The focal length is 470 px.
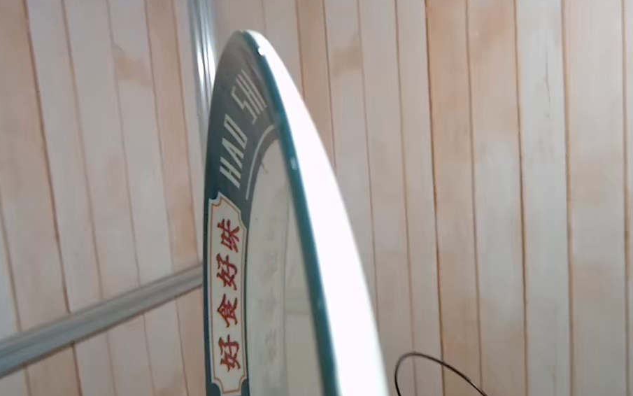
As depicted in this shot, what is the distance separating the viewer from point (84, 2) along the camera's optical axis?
780 mm

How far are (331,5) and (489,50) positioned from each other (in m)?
0.291

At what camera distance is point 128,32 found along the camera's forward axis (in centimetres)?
83.9

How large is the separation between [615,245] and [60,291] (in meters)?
0.820

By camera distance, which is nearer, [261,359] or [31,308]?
[261,359]

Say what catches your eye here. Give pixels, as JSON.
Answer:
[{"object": "plate", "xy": [300, 284]}]

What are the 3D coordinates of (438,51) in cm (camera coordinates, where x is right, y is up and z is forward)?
(19.7, 21.9, 71.9)

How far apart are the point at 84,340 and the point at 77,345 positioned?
11 millimetres

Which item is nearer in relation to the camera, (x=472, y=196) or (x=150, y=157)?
(x=472, y=196)

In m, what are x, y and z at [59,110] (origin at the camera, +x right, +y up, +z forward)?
(-0.378, 0.126, 0.762)

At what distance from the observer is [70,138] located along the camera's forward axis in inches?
30.64

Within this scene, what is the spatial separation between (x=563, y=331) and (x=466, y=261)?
6.85 inches

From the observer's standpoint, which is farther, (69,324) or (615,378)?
(69,324)

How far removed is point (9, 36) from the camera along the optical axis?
70.6cm

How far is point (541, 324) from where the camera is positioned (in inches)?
27.32

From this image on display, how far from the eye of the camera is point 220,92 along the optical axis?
0.170 m

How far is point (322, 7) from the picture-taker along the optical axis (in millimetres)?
819

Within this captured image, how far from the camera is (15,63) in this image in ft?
2.343
